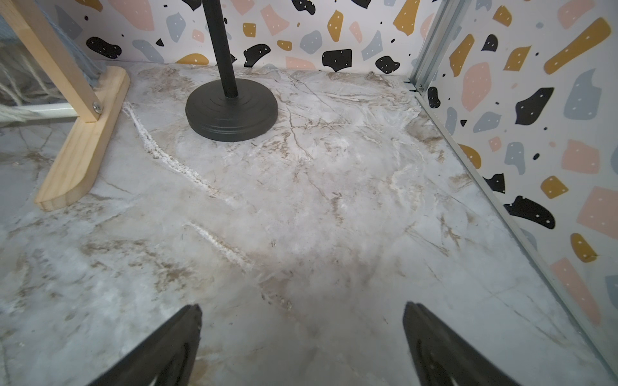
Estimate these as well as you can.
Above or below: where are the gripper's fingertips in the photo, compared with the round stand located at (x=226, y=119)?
Below.
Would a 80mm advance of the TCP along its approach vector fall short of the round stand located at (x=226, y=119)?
Yes.
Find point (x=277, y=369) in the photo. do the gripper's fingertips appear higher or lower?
Higher.
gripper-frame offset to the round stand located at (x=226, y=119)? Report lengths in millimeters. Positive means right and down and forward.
(-89, -47, 184)
